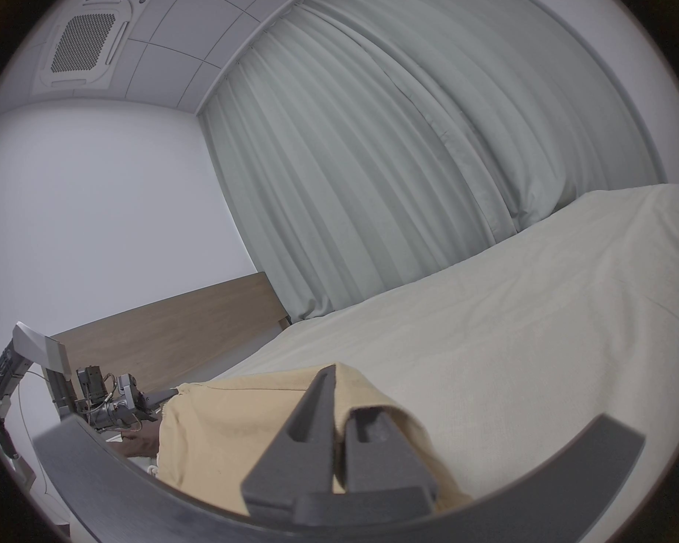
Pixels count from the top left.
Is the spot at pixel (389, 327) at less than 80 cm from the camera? yep
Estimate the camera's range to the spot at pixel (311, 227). 118.7 cm
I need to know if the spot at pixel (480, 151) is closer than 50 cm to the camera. nope
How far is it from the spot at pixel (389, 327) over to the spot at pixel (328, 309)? 74.8 cm
